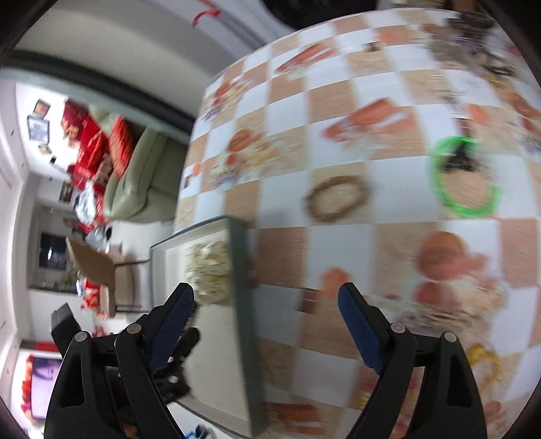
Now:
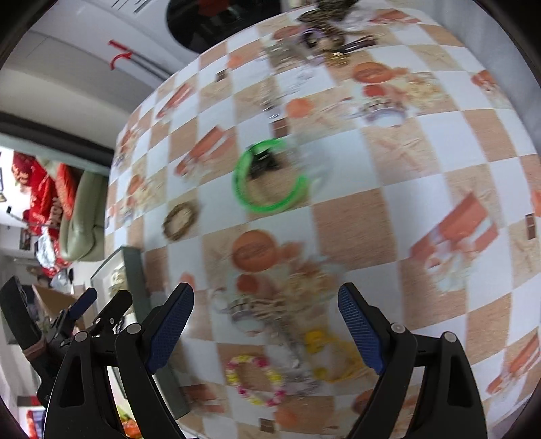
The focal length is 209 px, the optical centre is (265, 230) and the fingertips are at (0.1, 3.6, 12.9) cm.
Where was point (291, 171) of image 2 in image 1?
[482, 179]
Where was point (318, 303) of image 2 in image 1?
[486, 320]
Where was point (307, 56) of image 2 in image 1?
[470, 64]
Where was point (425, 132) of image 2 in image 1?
out of view
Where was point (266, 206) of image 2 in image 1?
[463, 208]
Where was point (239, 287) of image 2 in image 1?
[418, 297]
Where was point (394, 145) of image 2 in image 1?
out of view
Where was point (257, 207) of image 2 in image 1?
[453, 207]
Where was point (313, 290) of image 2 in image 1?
[487, 306]
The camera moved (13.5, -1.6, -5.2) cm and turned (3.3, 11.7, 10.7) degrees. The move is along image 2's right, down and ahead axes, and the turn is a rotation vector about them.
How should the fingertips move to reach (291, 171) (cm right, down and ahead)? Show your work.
In image 1: (482, 179)
Lens distortion: too large to triangulate
Depth by eye ≈ 19.7 cm
Right of the camera ≈ 2.6 cm
Down from the camera ≈ -5.7 cm
From the fingertips = (right, down, depth) − fingertips = (2.6, -5.7, 19.7) − (0.1, 3.6, 12.9) = (2.5, -9.3, 6.8) cm
Between the fingers? no
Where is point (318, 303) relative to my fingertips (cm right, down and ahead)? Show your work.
In image 1: (486, 320)
Lens distortion: too large to triangulate
Depth by eye ≈ 17.1 cm
Right of the camera ≈ 4.6 cm
Down from the camera ≈ 6.4 cm
From the fingertips = (right, down, depth) − fingertips = (4.6, 6.4, 17.1) − (0.1, 3.6, 12.9) = (4.5, 2.8, 4.2) cm
Between the fingers? no
